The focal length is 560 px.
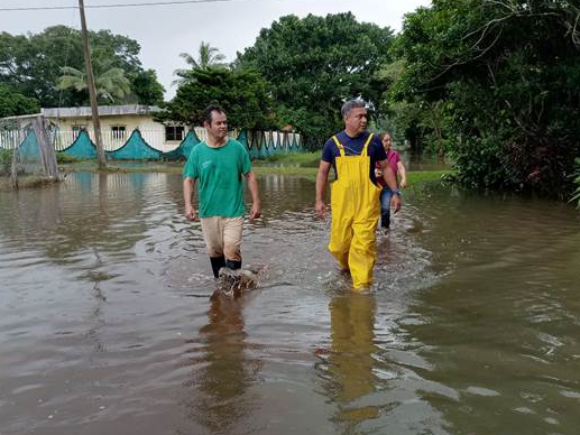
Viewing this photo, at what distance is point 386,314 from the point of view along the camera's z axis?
15.4ft

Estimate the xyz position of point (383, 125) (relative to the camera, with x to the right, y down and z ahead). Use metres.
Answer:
(10.14, -10.08, 60.83)

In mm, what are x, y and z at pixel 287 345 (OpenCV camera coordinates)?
(-15, 908, 4014)

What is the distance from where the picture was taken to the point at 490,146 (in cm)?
1520

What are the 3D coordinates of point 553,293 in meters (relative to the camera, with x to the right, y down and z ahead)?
(2.45, 0.70, 5.23)

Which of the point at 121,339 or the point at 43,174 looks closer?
the point at 121,339

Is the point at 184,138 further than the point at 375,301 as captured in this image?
Yes

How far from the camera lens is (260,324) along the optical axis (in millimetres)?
4521

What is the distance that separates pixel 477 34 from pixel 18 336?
472 inches

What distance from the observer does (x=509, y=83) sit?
44.9 ft

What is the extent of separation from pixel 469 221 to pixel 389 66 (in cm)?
2709

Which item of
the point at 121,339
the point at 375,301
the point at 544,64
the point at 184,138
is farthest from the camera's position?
the point at 184,138

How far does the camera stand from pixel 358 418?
9.56ft

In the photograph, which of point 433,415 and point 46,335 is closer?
point 433,415

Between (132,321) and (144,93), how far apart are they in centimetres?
4736

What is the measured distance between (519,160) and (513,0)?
3.95m

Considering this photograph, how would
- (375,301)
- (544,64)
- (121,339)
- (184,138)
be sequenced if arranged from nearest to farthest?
(121,339)
(375,301)
(544,64)
(184,138)

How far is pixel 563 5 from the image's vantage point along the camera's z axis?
38.0 feet

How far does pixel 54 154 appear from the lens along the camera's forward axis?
1842 centimetres

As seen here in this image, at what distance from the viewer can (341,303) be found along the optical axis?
5045 millimetres

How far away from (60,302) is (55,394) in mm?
2084

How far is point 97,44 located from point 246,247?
57.4 meters

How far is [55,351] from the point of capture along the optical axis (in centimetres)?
399
